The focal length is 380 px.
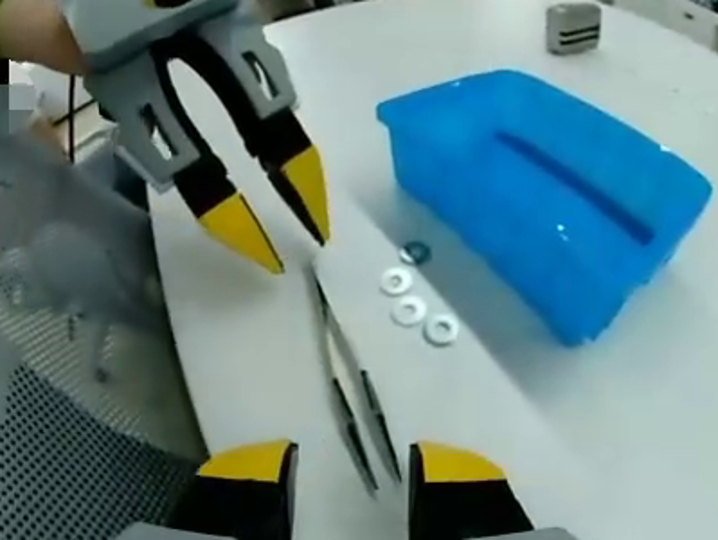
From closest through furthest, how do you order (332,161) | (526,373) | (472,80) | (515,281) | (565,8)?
1. (526,373)
2. (515,281)
3. (472,80)
4. (332,161)
5. (565,8)

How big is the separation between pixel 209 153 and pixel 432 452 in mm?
141

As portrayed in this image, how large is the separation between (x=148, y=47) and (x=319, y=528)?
8.05 inches

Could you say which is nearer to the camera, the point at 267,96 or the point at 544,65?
the point at 267,96

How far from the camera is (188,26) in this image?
12.7 cm

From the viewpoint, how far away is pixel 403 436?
0.137 metres

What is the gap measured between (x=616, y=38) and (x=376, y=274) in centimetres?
65.1

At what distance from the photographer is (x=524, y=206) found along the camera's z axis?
137 millimetres

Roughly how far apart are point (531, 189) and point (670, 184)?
9.0 centimetres

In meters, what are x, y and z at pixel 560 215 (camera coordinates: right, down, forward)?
(0.119, -0.032, 0.200)

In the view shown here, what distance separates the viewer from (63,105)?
2.920 metres

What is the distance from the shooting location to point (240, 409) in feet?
0.500

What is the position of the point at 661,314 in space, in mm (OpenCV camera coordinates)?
(156, 24, 150)

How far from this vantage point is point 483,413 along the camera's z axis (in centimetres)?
13.9

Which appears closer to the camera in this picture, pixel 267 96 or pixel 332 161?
pixel 267 96

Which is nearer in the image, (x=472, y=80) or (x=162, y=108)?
(x=162, y=108)

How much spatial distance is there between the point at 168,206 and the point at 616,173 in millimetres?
310

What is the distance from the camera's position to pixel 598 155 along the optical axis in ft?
0.636

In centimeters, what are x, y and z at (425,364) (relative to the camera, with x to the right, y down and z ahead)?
(2.8, 4.0, 15.7)

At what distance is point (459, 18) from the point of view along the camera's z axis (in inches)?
20.44

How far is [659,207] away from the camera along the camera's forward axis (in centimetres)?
16.4

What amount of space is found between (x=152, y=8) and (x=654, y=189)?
25.3 cm

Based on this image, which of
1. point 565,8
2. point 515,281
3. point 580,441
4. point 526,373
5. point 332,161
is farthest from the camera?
point 565,8
